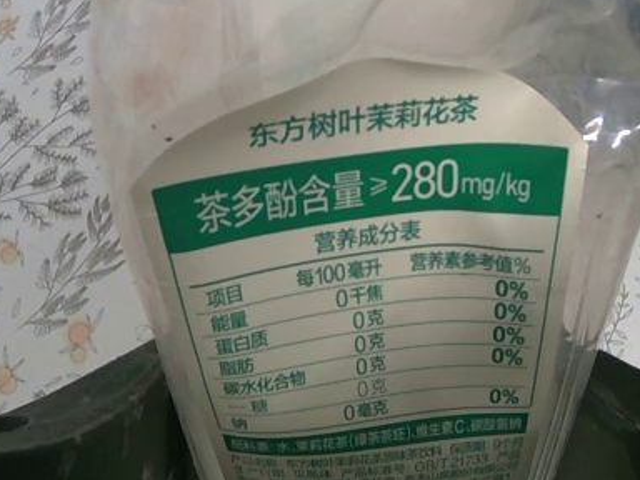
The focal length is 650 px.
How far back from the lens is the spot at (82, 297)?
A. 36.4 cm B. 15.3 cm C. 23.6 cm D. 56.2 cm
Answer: A
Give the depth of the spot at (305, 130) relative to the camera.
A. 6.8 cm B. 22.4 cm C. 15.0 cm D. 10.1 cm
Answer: A
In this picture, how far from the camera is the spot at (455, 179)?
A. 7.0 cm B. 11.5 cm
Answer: A
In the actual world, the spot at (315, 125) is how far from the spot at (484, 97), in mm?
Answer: 18 mm
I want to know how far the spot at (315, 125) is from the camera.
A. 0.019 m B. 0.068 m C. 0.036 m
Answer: B
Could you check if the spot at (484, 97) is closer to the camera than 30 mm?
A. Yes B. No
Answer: B
